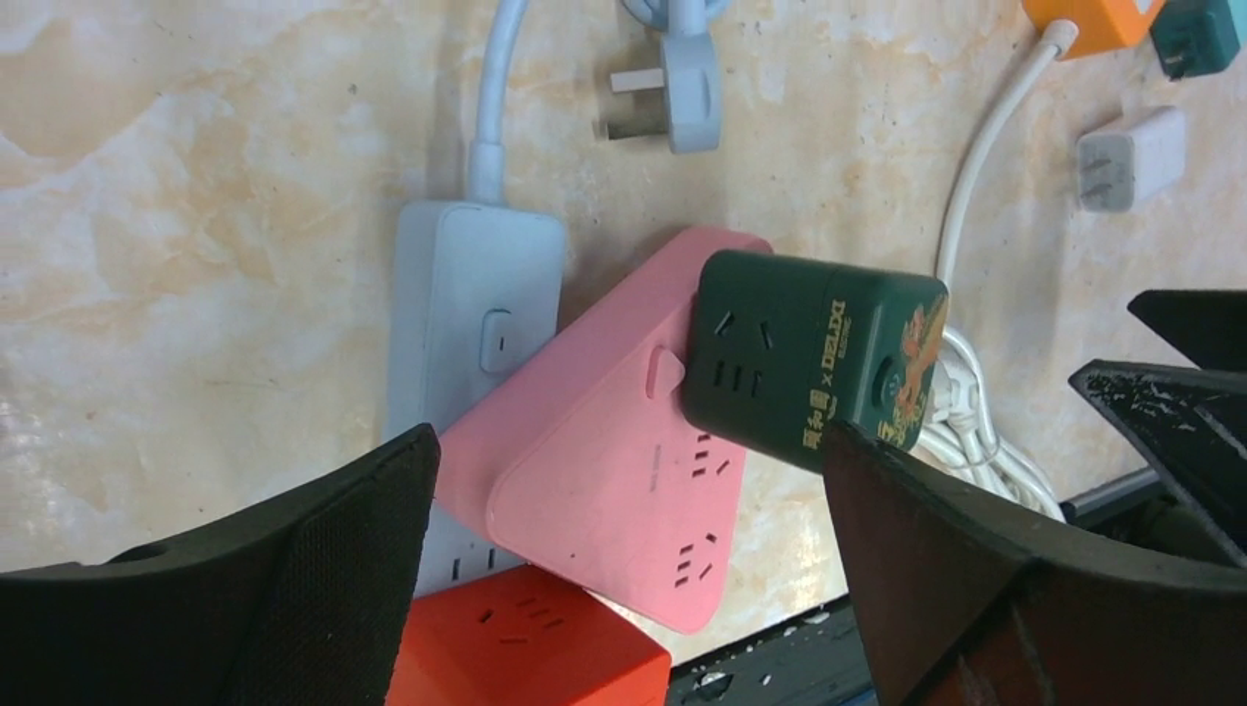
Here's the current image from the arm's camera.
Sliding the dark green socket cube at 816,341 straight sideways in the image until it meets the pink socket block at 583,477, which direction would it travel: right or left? left
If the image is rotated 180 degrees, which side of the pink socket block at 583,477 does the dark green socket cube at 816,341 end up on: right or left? left
